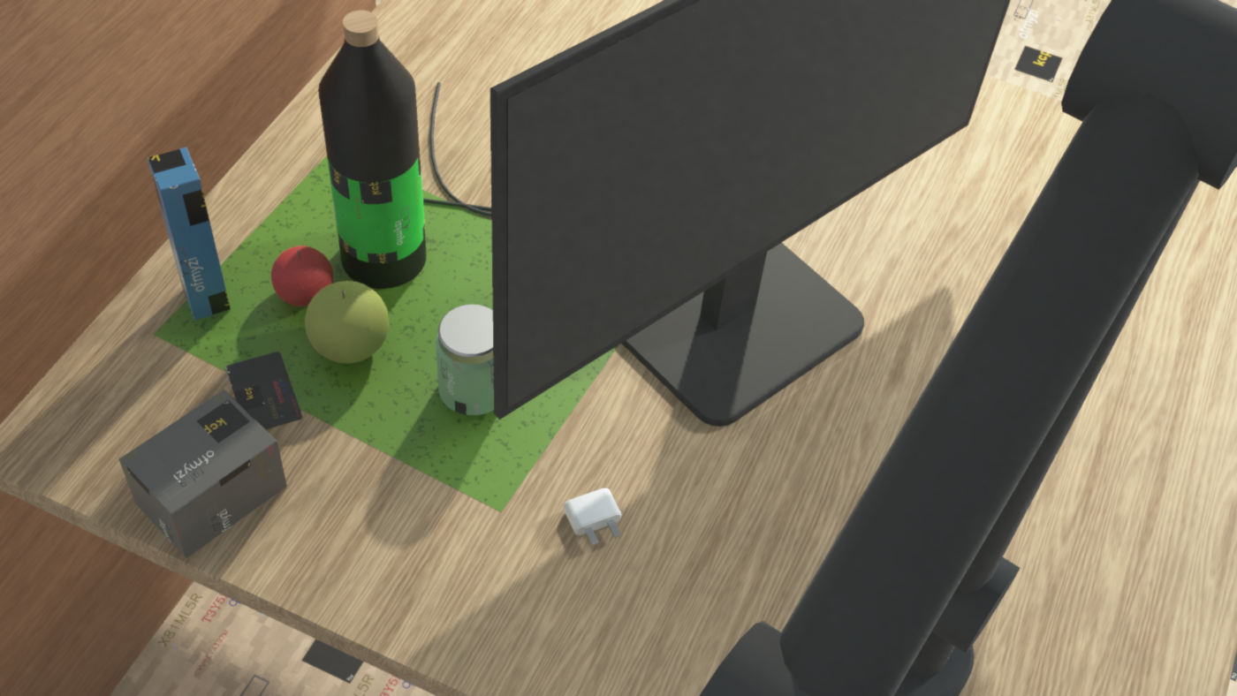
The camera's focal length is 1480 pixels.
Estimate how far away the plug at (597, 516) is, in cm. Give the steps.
True size: about 4.6 cm
Edges: (571, 526), (619, 509)
Size in the image = sqrt((619 - 571)^2 + (526 - 509)^2) = 51 px
Distance = focal length * true size / size in the image = 1480 * 4.6 / 51 = 133.5 cm
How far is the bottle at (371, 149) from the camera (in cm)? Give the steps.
True size: about 8.5 cm
Edges: (327, 155), (418, 143)
Size in the image = sqrt((418 - 327)^2 + (155 - 143)^2) = 92 px
Distance = focal length * true size / size in the image = 1480 * 8.5 / 92 = 136.7 cm
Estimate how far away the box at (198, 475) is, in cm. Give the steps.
True size: about 12.7 cm
Edges: (145, 514), (263, 429)
Size in the image = sqrt((263 - 145)^2 + (514 - 429)^2) = 145 px
Distance = focal length * true size / size in the image = 1480 * 12.7 / 145 = 129.6 cm
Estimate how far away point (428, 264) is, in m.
1.531
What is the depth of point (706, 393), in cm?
143.9
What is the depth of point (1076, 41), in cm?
323.5
